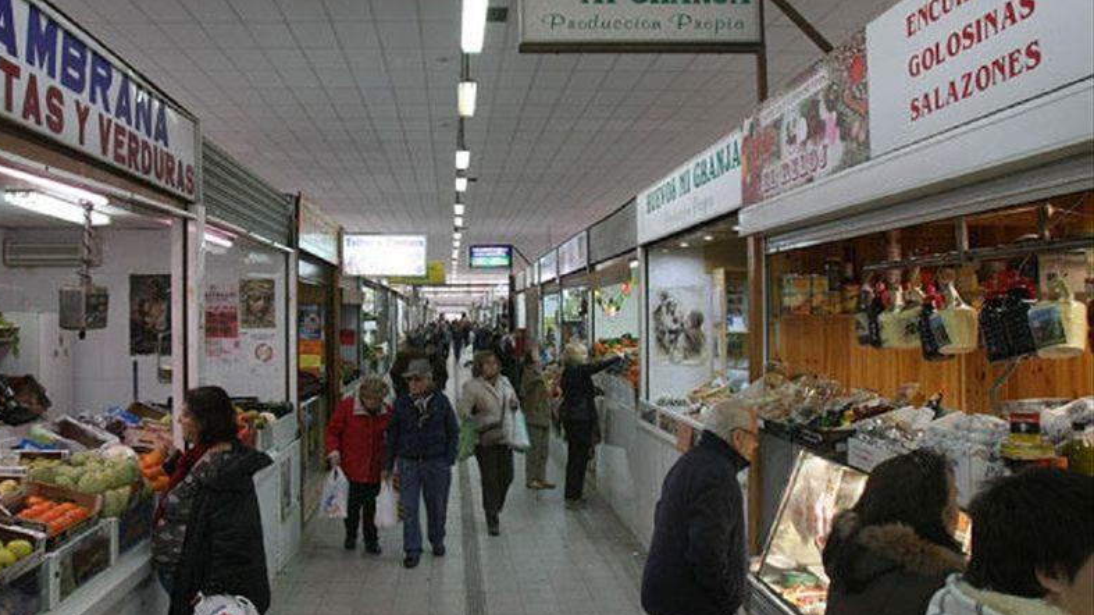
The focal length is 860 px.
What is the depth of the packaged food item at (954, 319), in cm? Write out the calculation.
Opposite edges: (953, 281), (954, 355)
Real size ≈ 26.3 cm
Size in the image = √((954 - 953)² + (355 - 281)²) = 74 px
Depth = focal length · real size / size in the image = 860 · 26.3 / 74 = 305.6 cm
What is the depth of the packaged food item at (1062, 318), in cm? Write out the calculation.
Opposite edges: (1057, 276), (1057, 358)
Real size ≈ 24.9 cm
Size in the image = 358 - 276 = 82 px
Depth = focal length · real size / size in the image = 860 · 24.9 / 82 = 261.1 cm
